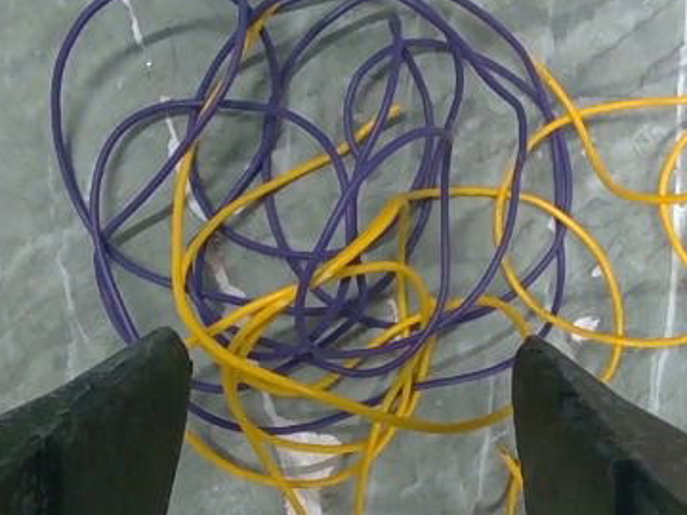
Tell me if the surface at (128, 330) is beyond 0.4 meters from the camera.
No.
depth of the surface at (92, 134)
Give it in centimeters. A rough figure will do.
19 centimeters.
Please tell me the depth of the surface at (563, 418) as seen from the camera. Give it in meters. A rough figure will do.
0.11 meters.
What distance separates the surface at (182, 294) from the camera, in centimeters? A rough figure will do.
19 centimeters.
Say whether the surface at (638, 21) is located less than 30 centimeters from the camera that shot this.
Yes.
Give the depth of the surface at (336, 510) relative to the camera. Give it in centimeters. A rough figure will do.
20 centimeters.
